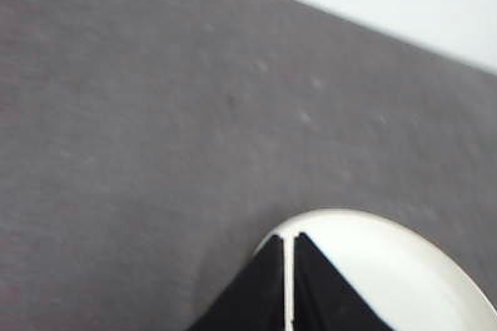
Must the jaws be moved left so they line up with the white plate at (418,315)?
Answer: no
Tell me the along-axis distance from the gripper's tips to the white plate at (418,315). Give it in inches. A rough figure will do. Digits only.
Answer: 9
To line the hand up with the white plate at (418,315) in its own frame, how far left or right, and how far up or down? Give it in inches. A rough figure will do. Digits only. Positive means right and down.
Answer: [4, 8]
